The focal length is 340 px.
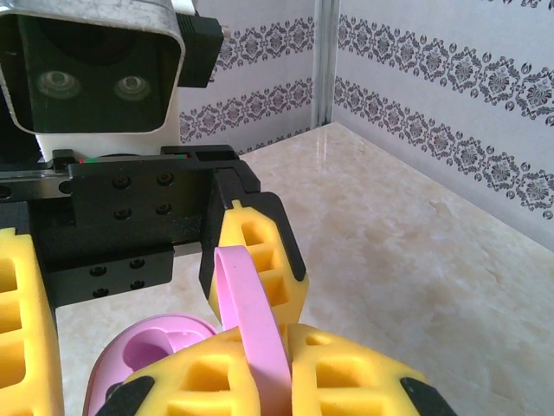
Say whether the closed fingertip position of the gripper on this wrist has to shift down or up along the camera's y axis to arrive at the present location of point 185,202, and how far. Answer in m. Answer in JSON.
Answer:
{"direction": "up", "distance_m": 0.039}

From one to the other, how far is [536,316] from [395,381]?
1.665 ft

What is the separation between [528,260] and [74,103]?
24.15 inches

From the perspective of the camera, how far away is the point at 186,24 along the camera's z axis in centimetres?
10.2

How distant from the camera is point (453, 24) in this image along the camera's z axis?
0.543 metres

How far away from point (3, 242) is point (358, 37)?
30.37 inches

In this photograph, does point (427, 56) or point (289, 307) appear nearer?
point (289, 307)

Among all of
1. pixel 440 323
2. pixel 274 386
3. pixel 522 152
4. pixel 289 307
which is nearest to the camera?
pixel 274 386

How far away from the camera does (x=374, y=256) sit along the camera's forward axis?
531mm

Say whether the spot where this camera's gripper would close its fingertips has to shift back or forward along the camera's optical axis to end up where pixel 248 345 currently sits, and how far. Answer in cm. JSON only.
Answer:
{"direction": "back", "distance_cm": 2.6}

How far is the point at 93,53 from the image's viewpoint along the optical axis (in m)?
0.083

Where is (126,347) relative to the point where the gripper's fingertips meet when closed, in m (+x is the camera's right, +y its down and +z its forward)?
(-0.047, 0.007, 0.011)

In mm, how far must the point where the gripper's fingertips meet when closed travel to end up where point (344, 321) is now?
385

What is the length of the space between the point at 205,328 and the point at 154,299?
0.416 meters

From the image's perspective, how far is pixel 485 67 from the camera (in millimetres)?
525

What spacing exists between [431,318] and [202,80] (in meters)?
0.443

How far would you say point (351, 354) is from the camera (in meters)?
0.072

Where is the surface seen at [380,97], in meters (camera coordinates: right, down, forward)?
(0.222, -0.246, 0.730)

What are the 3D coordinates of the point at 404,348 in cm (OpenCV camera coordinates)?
(15.8, 16.9, 41.8)

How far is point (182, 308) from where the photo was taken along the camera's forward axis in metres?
0.475

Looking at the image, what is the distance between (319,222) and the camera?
23.43 inches

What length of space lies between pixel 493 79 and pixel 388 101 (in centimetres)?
22.1

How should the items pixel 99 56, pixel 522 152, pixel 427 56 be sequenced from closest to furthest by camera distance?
pixel 99 56 < pixel 522 152 < pixel 427 56

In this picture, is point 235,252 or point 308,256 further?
point 308,256

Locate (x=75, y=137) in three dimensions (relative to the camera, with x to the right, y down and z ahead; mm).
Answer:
(-75, -28, 126)

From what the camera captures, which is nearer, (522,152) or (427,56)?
(522,152)

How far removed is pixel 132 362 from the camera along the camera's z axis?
0.103m
